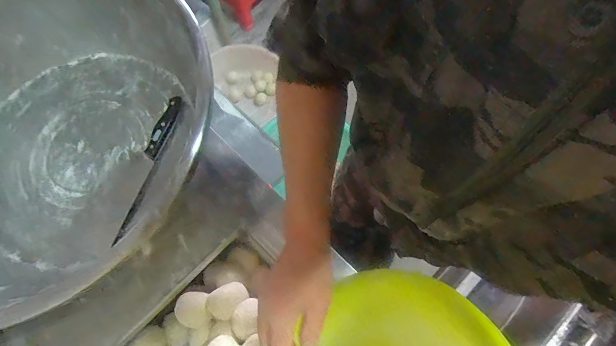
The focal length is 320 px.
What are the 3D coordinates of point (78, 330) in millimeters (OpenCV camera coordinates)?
(-345, 237, 483)

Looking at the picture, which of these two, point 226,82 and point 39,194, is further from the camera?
point 226,82

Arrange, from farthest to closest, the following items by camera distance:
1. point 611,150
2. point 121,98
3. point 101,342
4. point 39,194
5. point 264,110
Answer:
point 264,110
point 121,98
point 39,194
point 101,342
point 611,150

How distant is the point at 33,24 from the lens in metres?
0.531

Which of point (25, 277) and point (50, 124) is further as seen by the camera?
point (50, 124)

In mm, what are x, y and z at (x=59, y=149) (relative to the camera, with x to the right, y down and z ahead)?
(-457, -43, 592)

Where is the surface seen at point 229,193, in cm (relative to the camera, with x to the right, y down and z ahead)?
(-14.5, 3.7, 59.0)

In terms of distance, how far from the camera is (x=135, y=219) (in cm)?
53.7

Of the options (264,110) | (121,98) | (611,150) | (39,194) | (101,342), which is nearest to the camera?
(611,150)

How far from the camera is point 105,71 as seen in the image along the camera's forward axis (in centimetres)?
63.9

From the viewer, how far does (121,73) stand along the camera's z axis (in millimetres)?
617

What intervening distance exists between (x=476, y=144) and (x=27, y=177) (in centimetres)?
71.6

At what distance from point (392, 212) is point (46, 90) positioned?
66.6 centimetres

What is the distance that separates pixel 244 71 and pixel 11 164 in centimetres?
118.9

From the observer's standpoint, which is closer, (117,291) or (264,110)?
(117,291)

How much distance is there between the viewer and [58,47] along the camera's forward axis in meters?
0.588

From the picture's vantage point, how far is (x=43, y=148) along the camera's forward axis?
0.596 metres

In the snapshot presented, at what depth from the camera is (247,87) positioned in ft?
5.453

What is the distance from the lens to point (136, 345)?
20.66 inches

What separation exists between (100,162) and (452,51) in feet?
1.993

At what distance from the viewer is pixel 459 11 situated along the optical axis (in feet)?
0.621

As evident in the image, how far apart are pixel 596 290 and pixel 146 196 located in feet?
1.918

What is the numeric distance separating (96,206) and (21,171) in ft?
0.528
